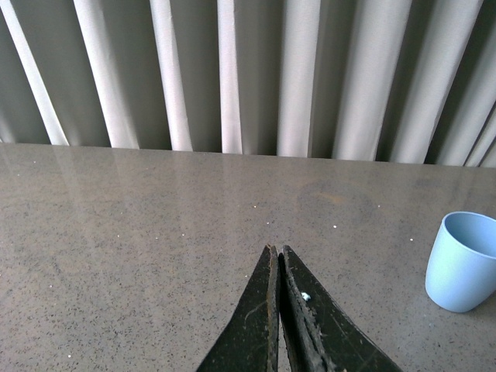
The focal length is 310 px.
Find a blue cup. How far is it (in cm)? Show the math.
Pixel: (460, 277)
Opposite edges: (460, 211), (460, 311)
Apparent size = 311 - 211 = 100 px
True size ~ 11.7 cm
Distance from the camera = focal length * true size / apparent size = 310 * 11.7 / 100 = 36.3 cm
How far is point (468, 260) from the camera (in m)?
0.316
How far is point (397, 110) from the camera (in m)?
0.670
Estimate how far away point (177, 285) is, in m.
0.399
